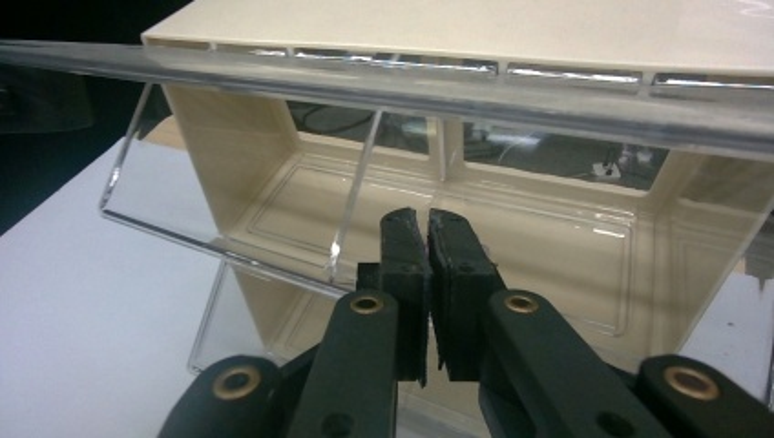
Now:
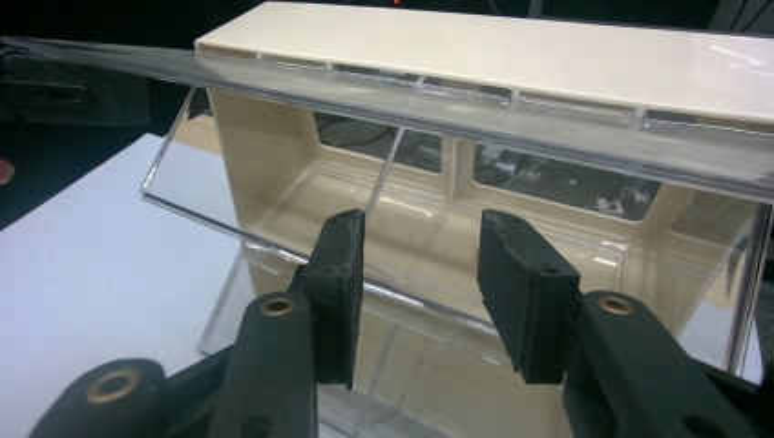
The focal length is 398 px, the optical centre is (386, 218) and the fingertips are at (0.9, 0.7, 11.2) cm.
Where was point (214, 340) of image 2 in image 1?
[206, 353]
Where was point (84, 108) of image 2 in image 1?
[8, 114]
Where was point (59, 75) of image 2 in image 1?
out of view
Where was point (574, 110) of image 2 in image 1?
[571, 78]
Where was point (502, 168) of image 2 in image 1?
[495, 140]
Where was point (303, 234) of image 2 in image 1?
[289, 236]
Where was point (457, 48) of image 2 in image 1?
[433, 19]
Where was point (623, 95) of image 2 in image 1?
[627, 59]
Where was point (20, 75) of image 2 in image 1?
out of view
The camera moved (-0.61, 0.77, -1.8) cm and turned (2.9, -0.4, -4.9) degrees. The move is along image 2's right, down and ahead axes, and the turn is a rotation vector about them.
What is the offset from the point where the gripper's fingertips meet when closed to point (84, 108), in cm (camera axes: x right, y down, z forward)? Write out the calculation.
In image 1: (8, 114)
Lens distortion: small
Without the rotation = (8, 114) rotated by (-2.9, 0.4, 4.9) degrees = (28, 105)
Disparity in x = 28 - 84 = -56 px
Pixels from centre = 28 - 386 = -358 px
Depth = (focal length · move right - pixels from centre · move ahead) / disparity = (398 · (-0.61) - (-358) · (-1.8)) / (-56) = (-242.78 - 644.4) / (-56) = -887.18 / (-56) = 15.8 cm
Right of the camera = (x - centre x) · depth / focal length = (84 - 386) · 15.8 / 398 = -12.0 cm
Down from the camera = (y - centre y) · depth / focal length = (108 - 218) · 15.8 / 398 = -4.4 cm
Offset = (right, down, depth) - fingertips = (-12.0, -4.4, 15.8) - (0.9, 0.7, 11.2) = (-12.9, -5.1, 4.6) cm
Between the fingers? no
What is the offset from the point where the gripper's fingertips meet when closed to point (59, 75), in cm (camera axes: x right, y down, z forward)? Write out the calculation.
In image 1: out of view, so can't triangulate
Depth ≈ 14.2 cm
Right of the camera = (x - centre x) · depth / focal length = (59 - 386) · 14.2 / 398 = -11.7 cm
Down from the camera = (y - centre y) · depth / focal length = (75 - 218) · 14.2 / 398 = -5.1 cm
Offset = (right, down, depth) - fingertips = (-11.7, -5.1, 14.2) - (0.9, 0.7, 11.2) = (-12.6, -5.8, 3.0) cm
Between the fingers? no
